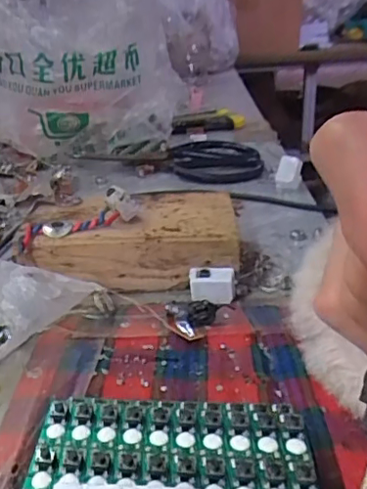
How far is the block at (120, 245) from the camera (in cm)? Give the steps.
Edges: (21, 256), (240, 249)
Physical span: about 15.2 cm
Span in the image = sqrt((240 - 21)^2 + (256 - 249)^2) = 219 px
Focal length: about 560 px
Distance = focal length * physical span / span in the image = 560 * 15.2 / 219 = 38.9 cm
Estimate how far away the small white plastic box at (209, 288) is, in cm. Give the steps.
Edges: (189, 286), (234, 286)
Physical span: about 2.8 cm
Span in the image = 234 - 189 = 45 px
Distance = focal length * physical span / span in the image = 560 * 2.8 / 45 = 34.8 cm
